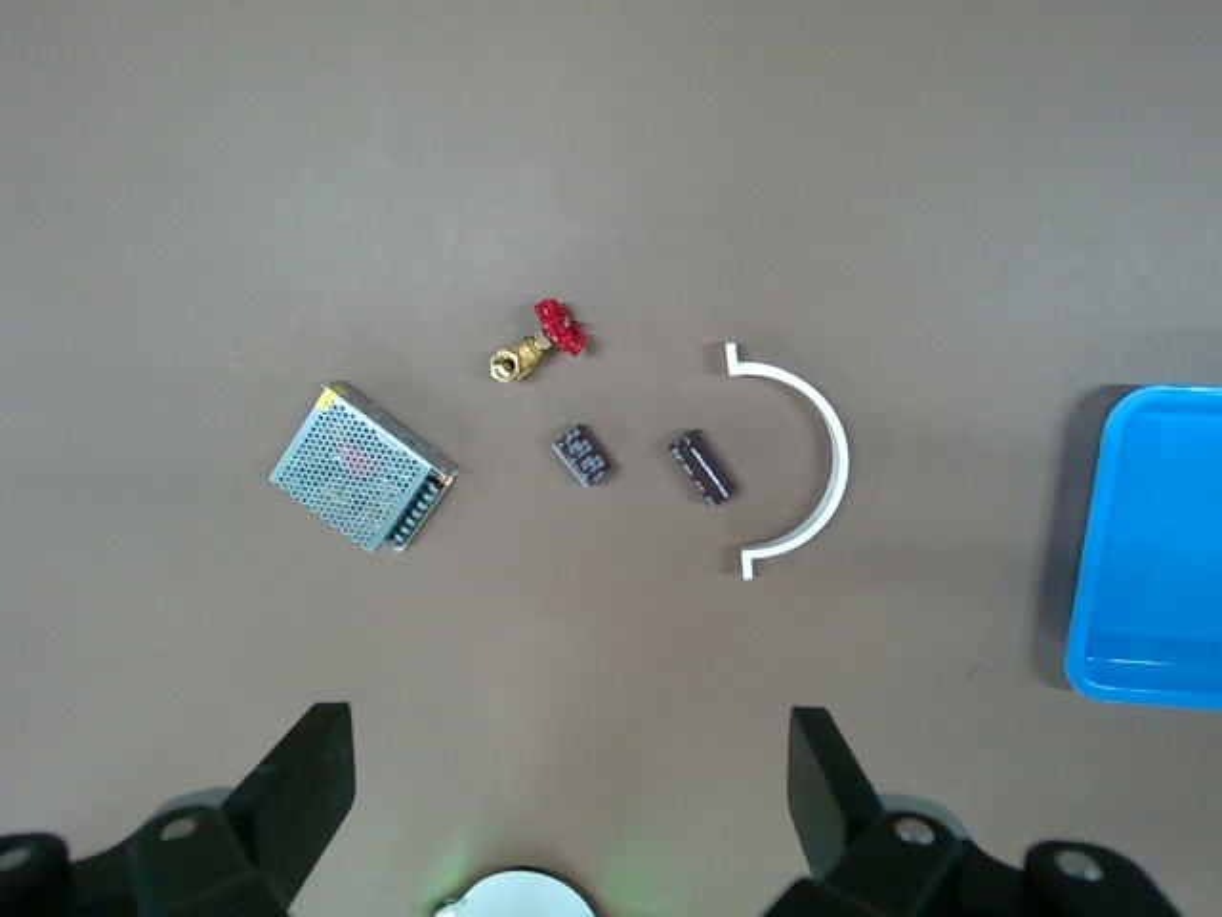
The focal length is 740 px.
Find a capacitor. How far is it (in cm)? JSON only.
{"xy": [701, 470], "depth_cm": 60.8}
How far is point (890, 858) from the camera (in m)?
0.10
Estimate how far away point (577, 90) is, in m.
0.58
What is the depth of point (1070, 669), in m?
0.61
